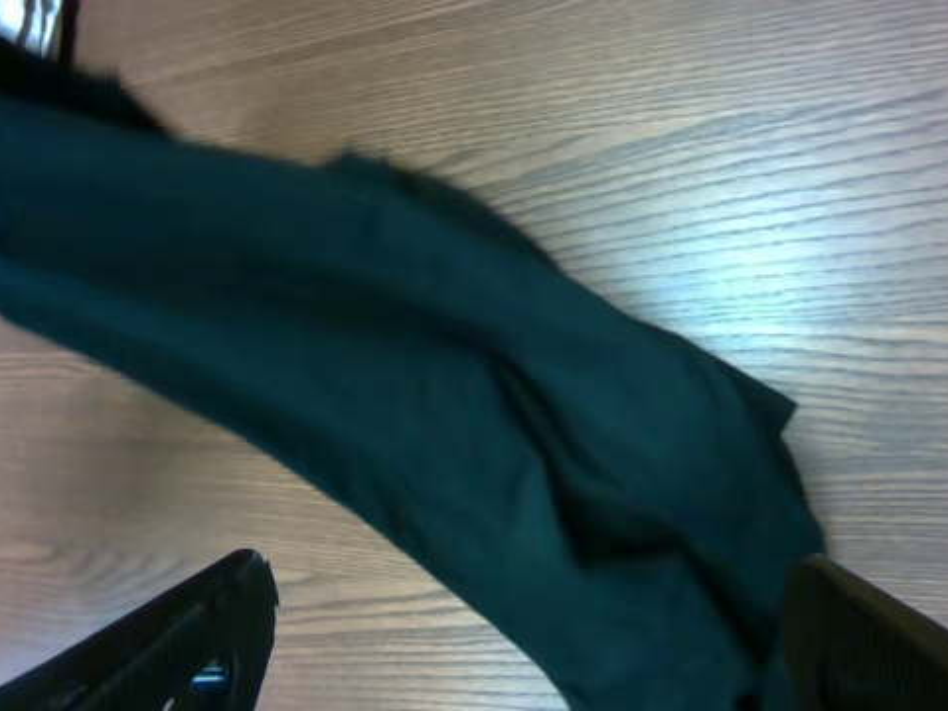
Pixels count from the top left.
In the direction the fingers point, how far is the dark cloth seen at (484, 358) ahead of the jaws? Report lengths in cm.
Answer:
Around 27.1 centimeters.
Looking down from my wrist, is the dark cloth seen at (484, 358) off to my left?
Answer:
Yes.
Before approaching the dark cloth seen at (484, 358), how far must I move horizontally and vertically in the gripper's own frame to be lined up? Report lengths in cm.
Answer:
2.6 centimeters to the left, 8.9 centimeters down.
